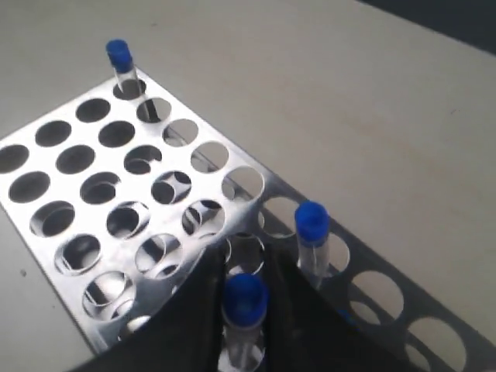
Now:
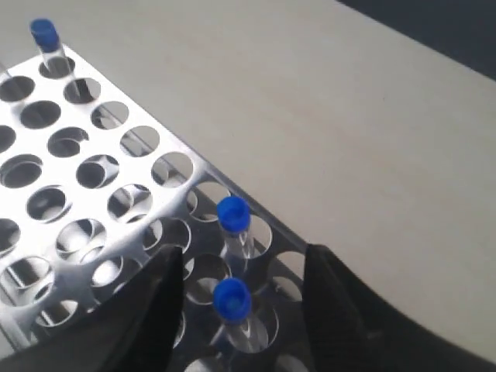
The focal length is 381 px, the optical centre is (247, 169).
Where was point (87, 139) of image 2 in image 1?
[158, 158]
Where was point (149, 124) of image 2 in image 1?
[217, 139]
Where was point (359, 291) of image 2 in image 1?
on the gripper
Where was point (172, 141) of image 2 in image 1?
[240, 156]
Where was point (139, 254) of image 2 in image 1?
hidden
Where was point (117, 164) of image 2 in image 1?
[187, 182]
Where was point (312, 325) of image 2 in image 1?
on the gripper
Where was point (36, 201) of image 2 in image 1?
[115, 217]
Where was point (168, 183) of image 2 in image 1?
[237, 198]
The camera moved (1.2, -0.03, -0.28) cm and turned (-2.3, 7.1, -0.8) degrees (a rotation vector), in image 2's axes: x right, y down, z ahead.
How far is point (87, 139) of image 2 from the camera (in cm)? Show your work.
Match in image 1: (158, 158)
Lens distortion: small
With the camera's turn undone = (158, 158) rotated by (2.3, -7.1, 0.8) degrees = (106, 140)
Parallax in x = 106 - 87 = 19 px
Pixels from centre = 106 - 247 = -141 px
Depth = (focal length × move right - pixels from centre × move ahead) / parallax = (381 × 1.2 - (-141) × (-0.28)) / 19 = (457.2 - 39.48) / 19 = 417.72 / 19 = 22.0 cm
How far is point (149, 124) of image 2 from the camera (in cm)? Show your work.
Match in image 1: (217, 139)
Lens distortion: small
With the camera's turn undone = (217, 139) rotated by (2.3, -7.1, 0.8) degrees = (169, 122)
Parallax in x = 169 - 149 = 20 px
Pixels from centre = 169 - 247 = -78 px
Depth = (focal length × move right - pixels from centre × move ahead) / parallax = (381 × 1.2 - (-78) × (-0.28)) / 20 = (457.2 - 21.84) / 20 = 435.36 / 20 = 21.8 cm
